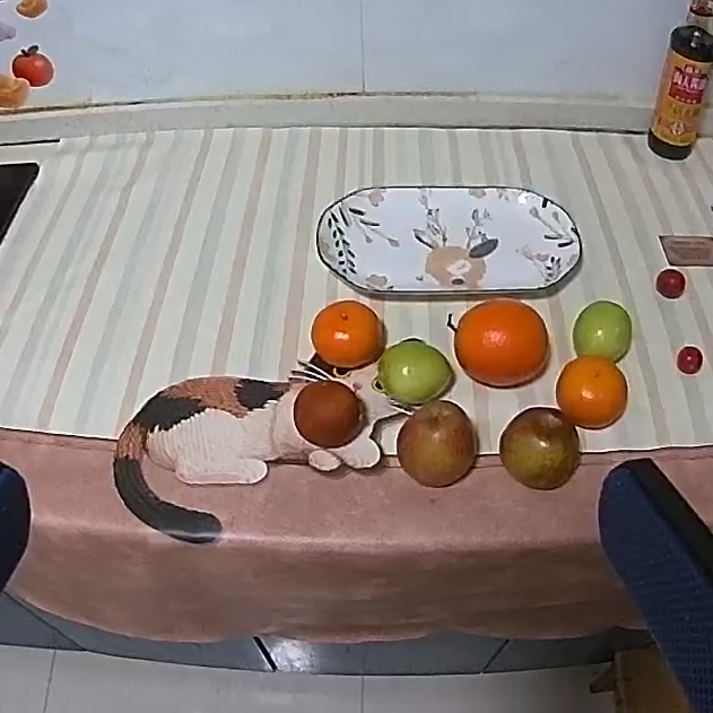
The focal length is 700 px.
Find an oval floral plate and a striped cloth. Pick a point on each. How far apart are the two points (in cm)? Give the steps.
Oval floral plate: at (556, 249), depth ≈ 70.0 cm
Striped cloth: at (172, 263), depth ≈ 73.9 cm
Gap in the image plane ≈ 40.8 cm
Depth gap = 73.9 - 70.0 = 3.9 cm
Total distance = √(gap in the image plane² + depth gap²) = √(40.8² + 3.9²) = 41.0 cm
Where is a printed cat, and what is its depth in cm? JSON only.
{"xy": [206, 438], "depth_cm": 58.4}
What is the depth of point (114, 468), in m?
0.57
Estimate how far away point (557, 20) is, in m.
0.77
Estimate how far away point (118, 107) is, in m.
0.90
